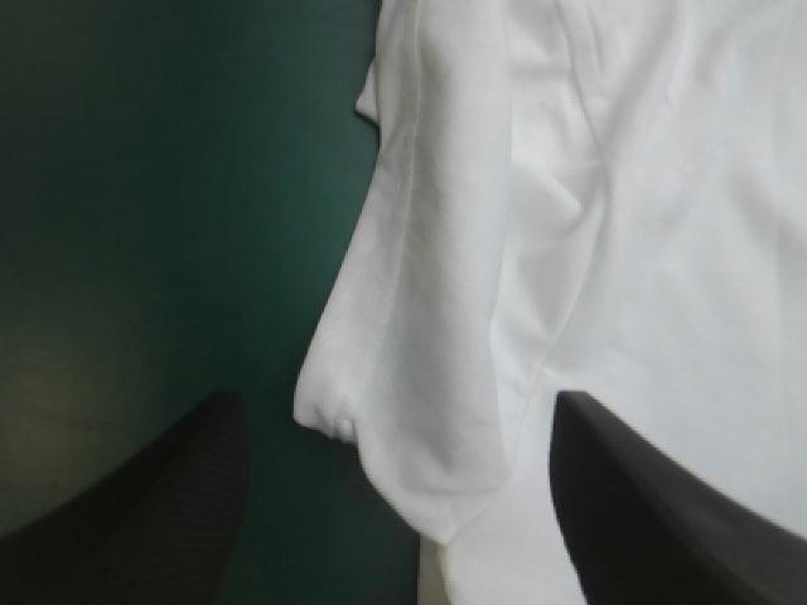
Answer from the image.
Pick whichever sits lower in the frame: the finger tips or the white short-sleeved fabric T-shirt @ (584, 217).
The finger tips
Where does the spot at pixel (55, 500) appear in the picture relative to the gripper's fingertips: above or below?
Below
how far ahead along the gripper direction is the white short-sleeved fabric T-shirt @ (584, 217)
109 mm
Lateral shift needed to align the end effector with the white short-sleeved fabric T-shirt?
Right by 64 mm
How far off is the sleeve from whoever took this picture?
205 mm
